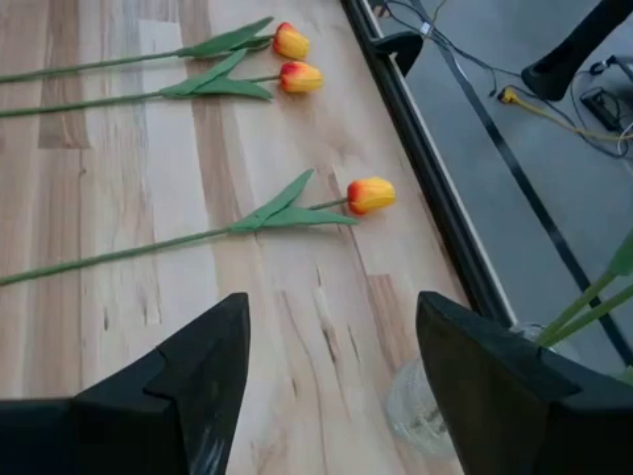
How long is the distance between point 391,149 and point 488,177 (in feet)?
5.207

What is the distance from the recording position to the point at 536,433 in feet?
0.208

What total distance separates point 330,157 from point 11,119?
0.945 feet

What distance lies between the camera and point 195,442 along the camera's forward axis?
65 millimetres

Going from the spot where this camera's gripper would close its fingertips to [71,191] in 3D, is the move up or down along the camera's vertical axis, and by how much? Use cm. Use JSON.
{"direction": "up", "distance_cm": 5.6}

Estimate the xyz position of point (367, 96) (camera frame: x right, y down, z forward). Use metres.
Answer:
(0.059, -0.166, 0.510)

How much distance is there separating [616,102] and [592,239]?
120.7 cm

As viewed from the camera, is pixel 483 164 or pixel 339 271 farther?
pixel 483 164

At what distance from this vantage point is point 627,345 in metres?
1.650

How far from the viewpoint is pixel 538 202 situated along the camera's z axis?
193.1cm

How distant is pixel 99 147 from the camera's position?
1.182 ft

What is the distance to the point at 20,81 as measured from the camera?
369 millimetres

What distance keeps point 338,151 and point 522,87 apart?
2350 mm

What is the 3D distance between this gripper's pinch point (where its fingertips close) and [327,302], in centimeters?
24.8

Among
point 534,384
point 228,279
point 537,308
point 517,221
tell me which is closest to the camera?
point 534,384

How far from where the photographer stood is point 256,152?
413 mm

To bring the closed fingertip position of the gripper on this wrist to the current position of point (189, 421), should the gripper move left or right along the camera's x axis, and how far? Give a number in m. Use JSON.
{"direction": "left", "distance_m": 0.024}

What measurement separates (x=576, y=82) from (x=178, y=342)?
3142 mm

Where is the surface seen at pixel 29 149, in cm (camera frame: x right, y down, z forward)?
(-23.6, -7.2, 33.8)

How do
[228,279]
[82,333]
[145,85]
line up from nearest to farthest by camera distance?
[82,333]
[228,279]
[145,85]

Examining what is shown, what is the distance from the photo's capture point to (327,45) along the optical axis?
1.766 ft

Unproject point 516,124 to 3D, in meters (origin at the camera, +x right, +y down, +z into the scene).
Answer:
(0.997, -0.565, 2.190)

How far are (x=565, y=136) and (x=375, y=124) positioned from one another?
7.234 feet

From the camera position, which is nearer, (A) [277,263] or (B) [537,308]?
(A) [277,263]

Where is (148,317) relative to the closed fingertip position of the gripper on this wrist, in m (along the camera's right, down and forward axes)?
(-0.126, 0.038, 0.193)

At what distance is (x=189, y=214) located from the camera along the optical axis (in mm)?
355
